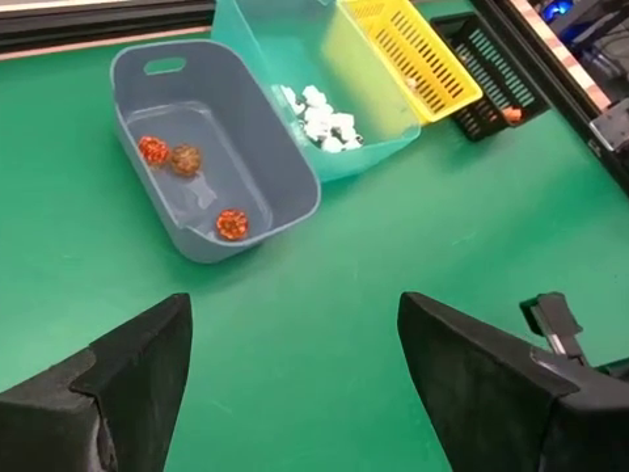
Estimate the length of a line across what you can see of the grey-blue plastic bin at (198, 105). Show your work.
Actual size ≈ 11.1 cm
Opposite edges: (137, 175), (270, 105)
Apparent size = √((270 - 137)² + (175 - 105)²) = 150 px
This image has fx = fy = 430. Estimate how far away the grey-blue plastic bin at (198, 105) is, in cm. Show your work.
Depth = focal length · actual size / apparent size = 430 · 11.1 / 150 = 31.8 cm
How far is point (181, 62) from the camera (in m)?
0.329
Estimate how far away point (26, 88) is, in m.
0.310
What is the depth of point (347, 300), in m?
0.350
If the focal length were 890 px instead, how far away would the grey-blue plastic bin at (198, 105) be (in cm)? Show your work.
Depth = focal length · actual size / apparent size = 890 · 11.1 / 150 = 65.9 cm
